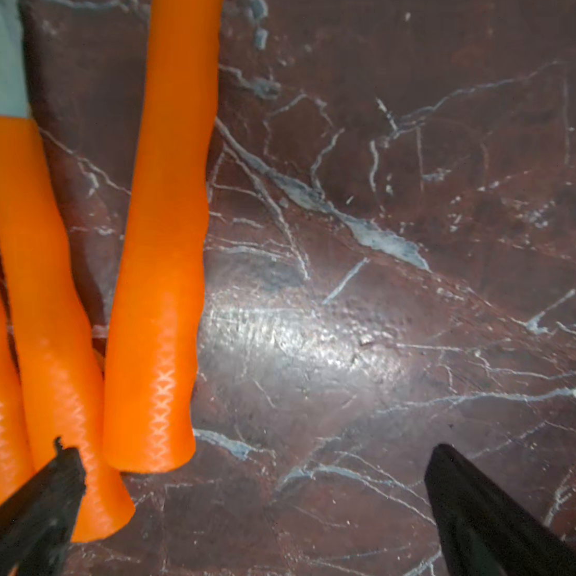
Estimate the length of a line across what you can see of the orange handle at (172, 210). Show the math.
Actual size ≈ 2.2 cm
Opposite edges: (129, 208), (208, 213)
Size in pixels = √((208 − 129)² + (213 − 208)²) = 79 px
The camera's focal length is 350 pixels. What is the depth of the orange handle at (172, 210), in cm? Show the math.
Depth = focal length × actual size / size in pixels = 350 × 2.2 / 79 = 9.7 cm
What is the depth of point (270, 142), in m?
0.105
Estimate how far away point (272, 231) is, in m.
0.116
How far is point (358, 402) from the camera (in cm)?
14.7
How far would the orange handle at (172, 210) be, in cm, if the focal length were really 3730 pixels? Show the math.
Depth = focal length × actual size / size in pixels = 3730 × 2.2 / 79 = 103.9 cm
